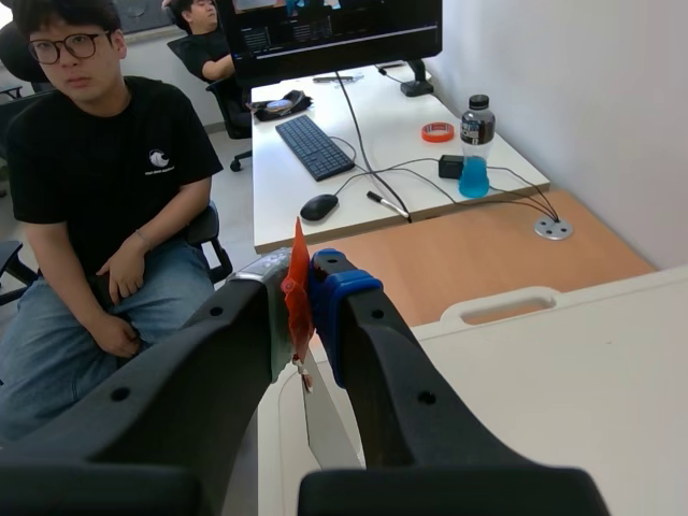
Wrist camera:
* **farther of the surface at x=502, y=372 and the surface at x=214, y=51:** The surface at x=214, y=51.
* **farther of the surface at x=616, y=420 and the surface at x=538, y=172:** The surface at x=538, y=172.
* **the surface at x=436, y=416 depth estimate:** 6.2 cm.
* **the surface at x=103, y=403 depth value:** 6.2 cm.
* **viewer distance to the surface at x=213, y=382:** 8.1 cm.
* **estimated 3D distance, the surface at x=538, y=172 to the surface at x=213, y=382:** 106.1 cm.
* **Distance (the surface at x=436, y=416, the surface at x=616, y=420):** 37.8 cm.
